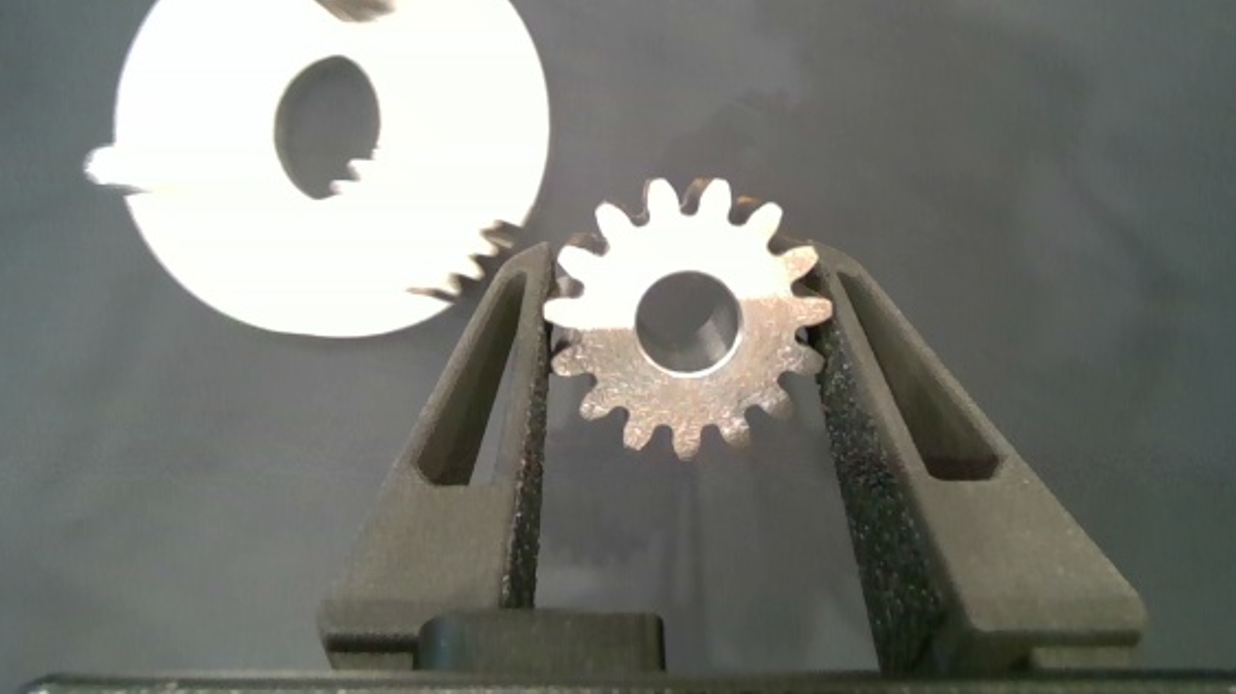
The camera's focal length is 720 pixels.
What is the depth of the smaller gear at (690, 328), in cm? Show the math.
Physical size ≈ 3.7 cm
Edge pixels: (656, 180), (712, 424)
Size in the image = √((712 − 656)² + (424 − 180)²) = 250 px
Distance from the camera = focal length × physical size / size in the image = 720 × 3.7 / 250 = 10.7 cm
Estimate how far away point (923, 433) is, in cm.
9.2
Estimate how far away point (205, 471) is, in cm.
24.2
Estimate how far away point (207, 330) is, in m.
0.242
